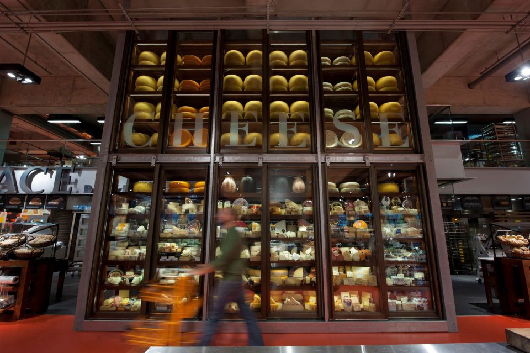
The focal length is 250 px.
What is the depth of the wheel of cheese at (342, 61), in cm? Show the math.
Endpoints: (332, 62), (350, 61)
Physical size: about 37.5 cm
Size in the image = sqrt((350 - 332)^2 + (62 - 61)^2) = 18 px
Depth = focal length * physical size / size in the image = 250 * 37.5 / 18 = 520.8 cm
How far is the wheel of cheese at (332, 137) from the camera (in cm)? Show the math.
Endpoints: (330, 130), (330, 148)
Physical size: about 34.0 cm
Size in the image = 148 - 130 = 18 px
Depth = focal length * physical size / size in the image = 250 * 34.0 / 18 = 472.2 cm
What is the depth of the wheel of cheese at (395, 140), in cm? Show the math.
Endpoints: (389, 140), (403, 140)
Physical size: about 27.3 cm
Size in the image = 403 - 389 = 14 px
Depth = focal length * physical size / size in the image = 250 * 27.3 / 14 = 487.5 cm
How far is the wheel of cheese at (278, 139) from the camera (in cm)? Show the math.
Endpoints: (269, 140), (288, 140)
Physical size: about 34.9 cm
Size in the image = 288 - 269 = 19 px
Depth = focal length * physical size / size in the image = 250 * 34.9 / 19 = 459.2 cm
